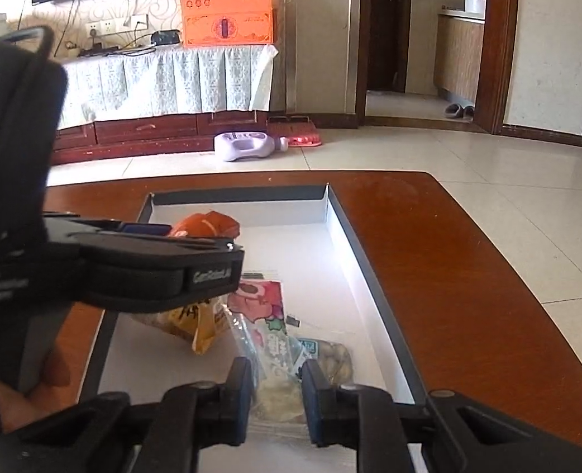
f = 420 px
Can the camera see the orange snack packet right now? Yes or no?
Yes.
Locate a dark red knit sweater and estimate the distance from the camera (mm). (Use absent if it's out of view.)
absent
